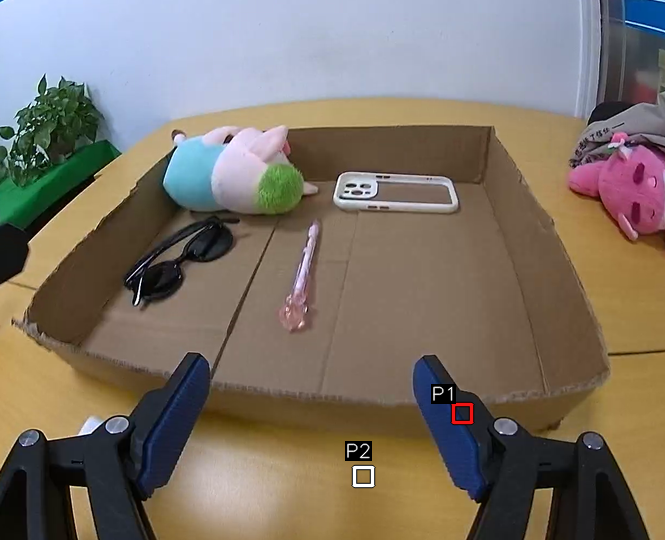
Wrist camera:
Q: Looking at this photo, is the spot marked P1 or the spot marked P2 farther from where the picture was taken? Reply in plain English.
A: Probably the spot marked P2.
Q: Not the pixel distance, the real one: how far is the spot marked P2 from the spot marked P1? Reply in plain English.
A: My estimate is 13.4 cm.
